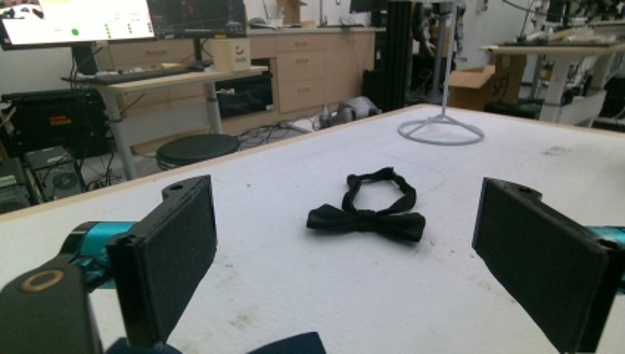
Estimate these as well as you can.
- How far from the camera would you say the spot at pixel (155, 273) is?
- It's roughly 2.6in from the lens.
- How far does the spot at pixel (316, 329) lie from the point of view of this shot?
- Depth: 7.5in.
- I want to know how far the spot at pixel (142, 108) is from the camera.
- The spot at pixel (142, 108) sits about 82.9in away.
